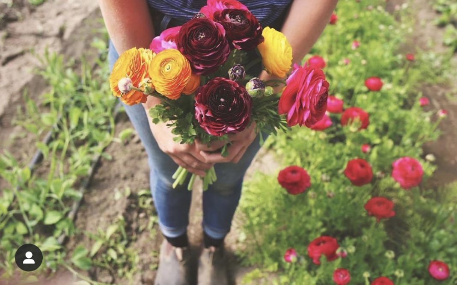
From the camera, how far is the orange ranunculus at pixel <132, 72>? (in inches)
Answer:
Roughly 33.1 inches.
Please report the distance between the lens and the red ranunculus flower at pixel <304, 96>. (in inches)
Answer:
Somewhere near 32.8 inches.
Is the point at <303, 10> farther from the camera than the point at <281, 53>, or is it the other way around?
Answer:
Probably the point at <303, 10>.
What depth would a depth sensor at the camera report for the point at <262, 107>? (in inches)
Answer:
It's 35.7 inches away.
